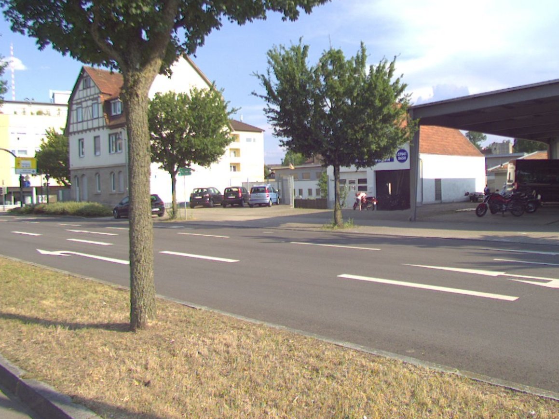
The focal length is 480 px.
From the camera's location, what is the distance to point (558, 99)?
63.6 feet

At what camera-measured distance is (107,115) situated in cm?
3928

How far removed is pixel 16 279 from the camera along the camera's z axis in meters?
8.32

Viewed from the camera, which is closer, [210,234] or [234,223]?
[210,234]

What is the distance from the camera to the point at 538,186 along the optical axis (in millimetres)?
25740

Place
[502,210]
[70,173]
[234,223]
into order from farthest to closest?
1. [70,173]
2. [234,223]
3. [502,210]

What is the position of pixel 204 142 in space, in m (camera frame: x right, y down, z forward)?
(-3.80, -3.34, 24.89)

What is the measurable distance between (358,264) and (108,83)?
1460 inches

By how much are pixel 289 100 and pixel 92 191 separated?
91.4 ft

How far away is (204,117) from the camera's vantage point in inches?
989

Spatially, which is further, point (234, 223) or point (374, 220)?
point (234, 223)

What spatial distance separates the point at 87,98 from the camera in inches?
1636

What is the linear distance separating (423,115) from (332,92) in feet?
15.2

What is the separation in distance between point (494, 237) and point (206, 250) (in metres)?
8.48

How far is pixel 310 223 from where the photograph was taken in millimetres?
21909

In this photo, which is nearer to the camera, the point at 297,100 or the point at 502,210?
the point at 297,100

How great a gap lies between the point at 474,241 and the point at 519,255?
3343 millimetres

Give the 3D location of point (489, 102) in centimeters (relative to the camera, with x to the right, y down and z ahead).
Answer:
(809, -398, 1774)

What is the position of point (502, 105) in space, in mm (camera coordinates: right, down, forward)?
(8453, -3835, 17454)

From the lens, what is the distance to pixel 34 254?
13.0 m

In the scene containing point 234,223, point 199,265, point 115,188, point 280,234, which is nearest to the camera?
point 199,265

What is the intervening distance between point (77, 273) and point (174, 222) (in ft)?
56.5

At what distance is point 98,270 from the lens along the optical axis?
987 centimetres
